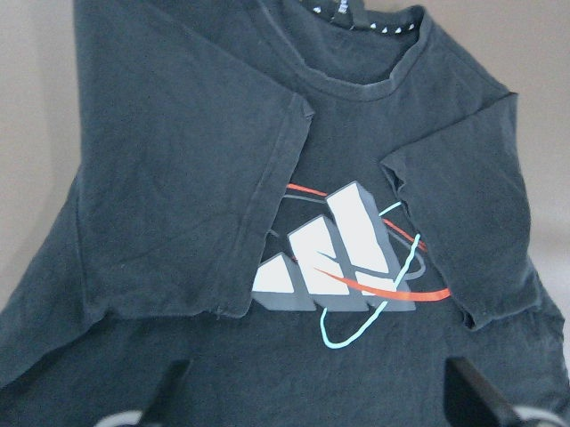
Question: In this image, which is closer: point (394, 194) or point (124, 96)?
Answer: Point (124, 96)

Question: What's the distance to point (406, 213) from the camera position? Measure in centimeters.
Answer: Approx. 39.0 cm

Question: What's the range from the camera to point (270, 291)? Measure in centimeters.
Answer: Approx. 32.2 cm

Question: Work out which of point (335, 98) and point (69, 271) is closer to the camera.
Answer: Point (69, 271)

